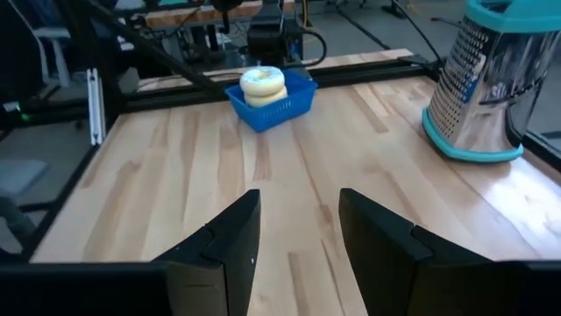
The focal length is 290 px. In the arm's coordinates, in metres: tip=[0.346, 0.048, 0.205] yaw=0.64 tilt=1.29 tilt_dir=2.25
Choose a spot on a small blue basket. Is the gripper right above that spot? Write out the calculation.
Small blue basket: pixel (282, 109)
Spot straight below the gripper: below the image
Gap right in the image ≈ -0.028 m
Gap up in the image ≈ 0.404 m
Image right, in the arm's axes = (cos(yaw), sin(yaw)) = (cos(0.64), sin(0.64)) = (0.802, 0.597)
Image up, in the arm's axes = (-sin(yaw), cos(yaw)) = (-0.597, 0.802)
Move = gap right × image right + gap up × image up = -0.028 × (0.802, 0.597) + 0.404 × (-0.597, 0.802) = (-0.264, 0.307) m
Goal = tip + move = (0.346, 0.048) + (-0.264, 0.307) = (0.082, 0.355) m
Distance to move = √((-0.264)² + 0.307²) = 0.405 m
Lined up (within 0.02 m)? 0.405 ≥ 0.02, so no
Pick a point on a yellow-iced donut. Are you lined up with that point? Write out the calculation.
Yellow-iced donut: pixel (264, 83)
Spot straight below the gripper: below the image
Gap right in the image ≈ -0.054 m
Gap up in the image ≈ 0.405 m
Image right, in the arm's axes = (cos(yaw), sin(yaw)) = (cos(0.64), sin(0.64)) = (0.802, 0.597)
Image up, in the arm's axes = (-sin(yaw), cos(yaw)) = (-0.597, 0.802)
Move = gap right × image right + gap up × image up = -0.054 × (0.802, 0.597) + 0.405 × (-0.597, 0.802) = (-0.285, 0.293) m
Goal = tip + move = (0.346, 0.048) + (-0.285, 0.293) = (0.061, 0.341) m
Distance to move = √((-0.285)² + 0.293²) = 0.409 m
Lined up (within 0.02 m)? 0.409 ≥ 0.02, so no
